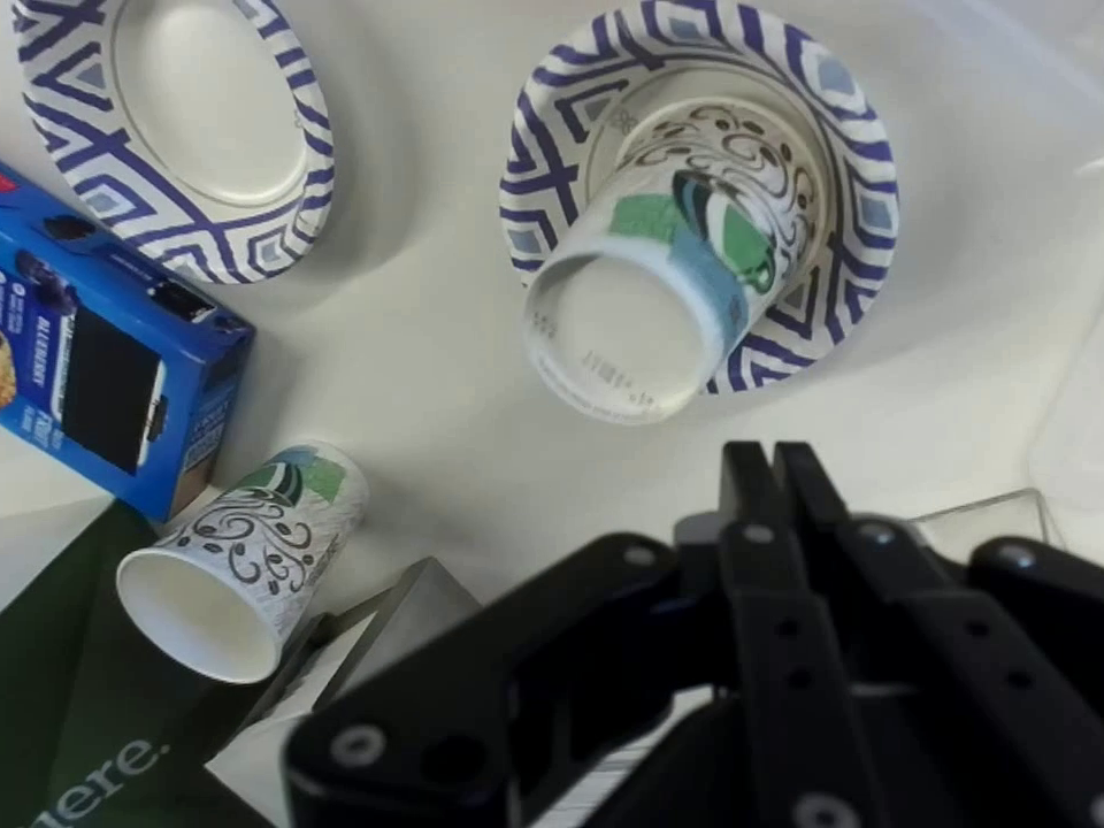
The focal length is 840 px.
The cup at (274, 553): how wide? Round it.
3 inches
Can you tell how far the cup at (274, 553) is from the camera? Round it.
16 inches
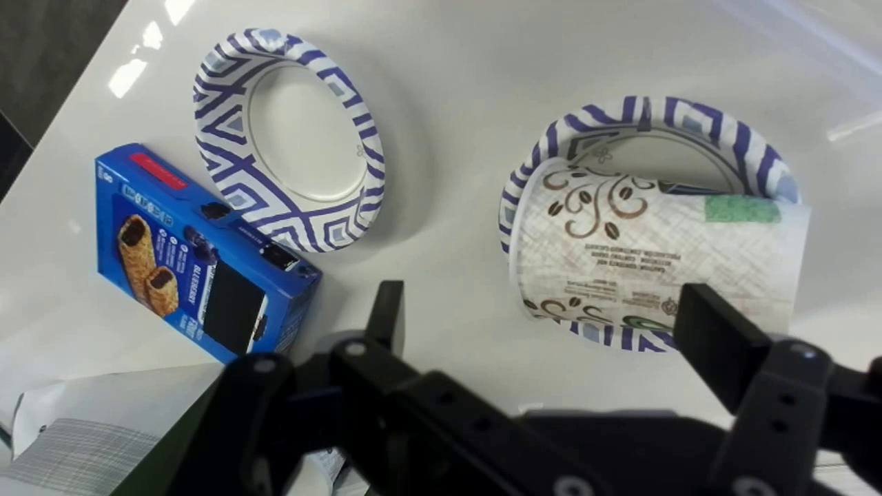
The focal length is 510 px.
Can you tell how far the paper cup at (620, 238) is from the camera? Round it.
8 inches
